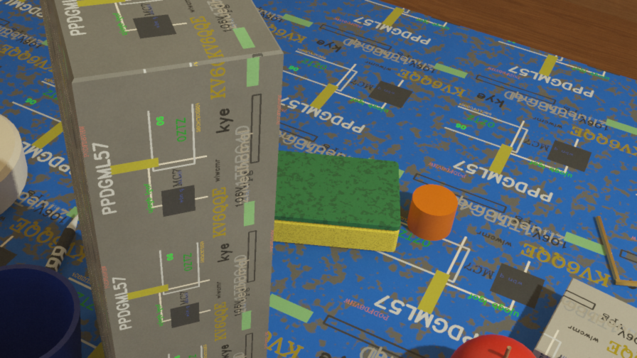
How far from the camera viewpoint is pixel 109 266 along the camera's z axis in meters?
0.246

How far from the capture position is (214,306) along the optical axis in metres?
0.278

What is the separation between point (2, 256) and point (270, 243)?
0.360m

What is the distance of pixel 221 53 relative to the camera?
212 mm

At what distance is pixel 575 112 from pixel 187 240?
57.4 centimetres

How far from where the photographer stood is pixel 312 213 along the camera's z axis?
57.2cm

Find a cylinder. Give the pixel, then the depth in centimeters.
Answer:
[432, 212], 58.6 centimeters

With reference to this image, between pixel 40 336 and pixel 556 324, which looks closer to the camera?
pixel 40 336

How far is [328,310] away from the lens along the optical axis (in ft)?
1.785

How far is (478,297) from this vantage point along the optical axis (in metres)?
0.563

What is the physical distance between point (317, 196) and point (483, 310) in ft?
0.478

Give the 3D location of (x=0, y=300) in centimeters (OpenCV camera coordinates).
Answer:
(-17.3, 6.6, 42.7)

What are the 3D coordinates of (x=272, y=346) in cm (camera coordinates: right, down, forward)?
(-3.0, 11.1, 51.8)

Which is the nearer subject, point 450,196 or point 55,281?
point 55,281

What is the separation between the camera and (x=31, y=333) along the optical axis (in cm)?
44.8

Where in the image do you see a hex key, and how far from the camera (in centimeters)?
(611, 257), 59.8 centimeters

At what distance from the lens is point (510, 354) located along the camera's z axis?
0.460 meters

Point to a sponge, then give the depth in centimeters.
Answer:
(337, 201), 58.3 centimeters

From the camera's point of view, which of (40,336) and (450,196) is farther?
(450,196)

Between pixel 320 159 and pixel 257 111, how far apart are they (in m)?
0.392
